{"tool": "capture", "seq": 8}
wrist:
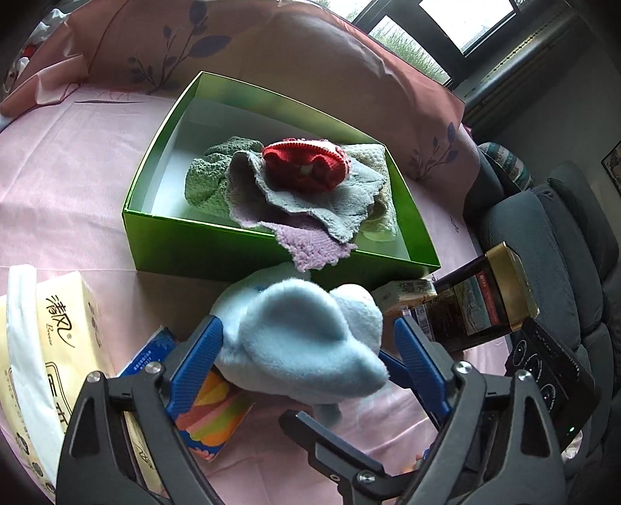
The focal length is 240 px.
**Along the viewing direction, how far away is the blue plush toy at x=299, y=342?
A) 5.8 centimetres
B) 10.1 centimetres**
B)

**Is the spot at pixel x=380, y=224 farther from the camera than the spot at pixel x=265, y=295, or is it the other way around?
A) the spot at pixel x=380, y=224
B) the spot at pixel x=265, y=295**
A)

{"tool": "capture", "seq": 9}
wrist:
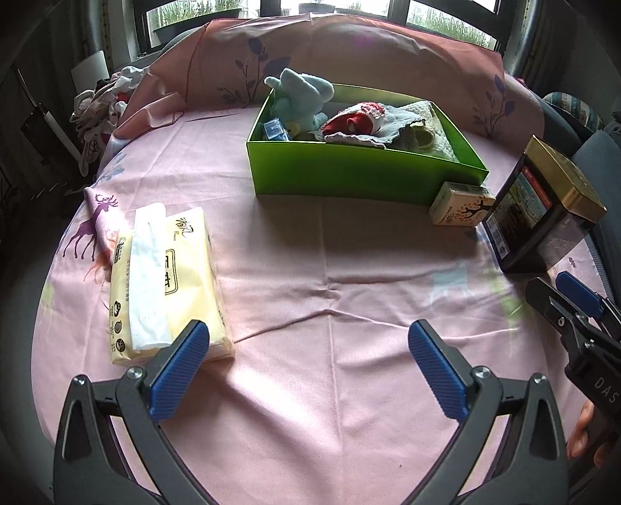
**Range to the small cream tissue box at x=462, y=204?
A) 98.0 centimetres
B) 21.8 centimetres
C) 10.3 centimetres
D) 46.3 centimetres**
B)

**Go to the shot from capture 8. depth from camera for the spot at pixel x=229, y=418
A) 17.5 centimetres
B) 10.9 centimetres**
B)

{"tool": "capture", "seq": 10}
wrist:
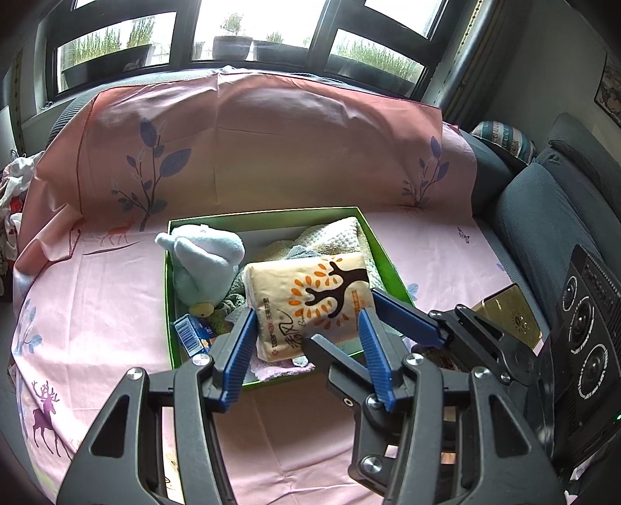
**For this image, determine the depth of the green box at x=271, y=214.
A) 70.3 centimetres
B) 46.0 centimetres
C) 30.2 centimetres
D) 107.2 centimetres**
C)

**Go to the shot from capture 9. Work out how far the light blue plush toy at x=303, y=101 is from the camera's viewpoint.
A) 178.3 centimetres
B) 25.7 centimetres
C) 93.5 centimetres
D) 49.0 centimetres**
B)

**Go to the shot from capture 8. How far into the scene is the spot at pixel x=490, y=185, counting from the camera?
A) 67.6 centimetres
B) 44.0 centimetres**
A)

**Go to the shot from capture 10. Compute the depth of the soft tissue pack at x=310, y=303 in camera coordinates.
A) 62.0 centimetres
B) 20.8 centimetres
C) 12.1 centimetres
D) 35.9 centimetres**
C)

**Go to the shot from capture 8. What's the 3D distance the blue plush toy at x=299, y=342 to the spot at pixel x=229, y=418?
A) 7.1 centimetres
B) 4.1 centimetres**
A)

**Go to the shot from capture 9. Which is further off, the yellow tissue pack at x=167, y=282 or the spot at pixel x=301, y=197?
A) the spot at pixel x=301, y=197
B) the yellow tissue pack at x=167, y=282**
A)

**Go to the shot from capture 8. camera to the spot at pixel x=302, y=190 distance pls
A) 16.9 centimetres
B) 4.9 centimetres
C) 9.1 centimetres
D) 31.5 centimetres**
A)

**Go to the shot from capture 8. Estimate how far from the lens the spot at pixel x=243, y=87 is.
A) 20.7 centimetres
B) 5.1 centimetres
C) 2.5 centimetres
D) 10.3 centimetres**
A)

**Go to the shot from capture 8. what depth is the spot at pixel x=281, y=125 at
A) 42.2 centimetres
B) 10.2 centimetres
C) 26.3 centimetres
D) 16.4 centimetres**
C)

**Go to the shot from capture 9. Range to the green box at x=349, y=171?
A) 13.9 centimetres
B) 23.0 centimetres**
B)

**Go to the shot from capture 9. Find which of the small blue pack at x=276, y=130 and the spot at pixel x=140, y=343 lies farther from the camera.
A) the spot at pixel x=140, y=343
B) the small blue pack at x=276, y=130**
B)

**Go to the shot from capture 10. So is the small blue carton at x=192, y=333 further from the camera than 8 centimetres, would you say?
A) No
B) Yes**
B)

